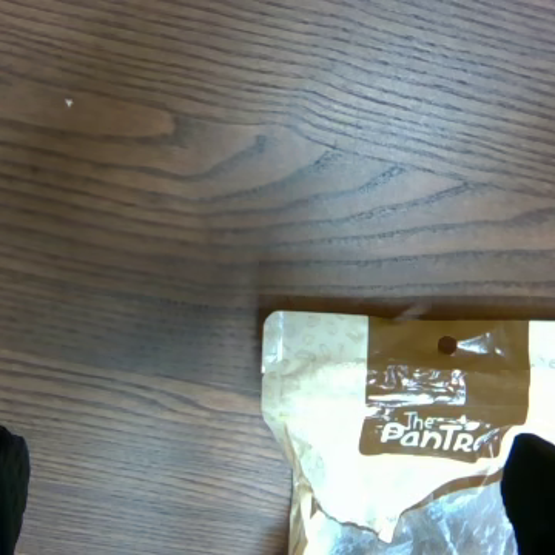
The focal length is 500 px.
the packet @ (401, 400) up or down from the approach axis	down
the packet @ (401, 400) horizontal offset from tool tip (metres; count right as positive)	+0.062
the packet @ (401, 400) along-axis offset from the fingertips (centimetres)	10.1
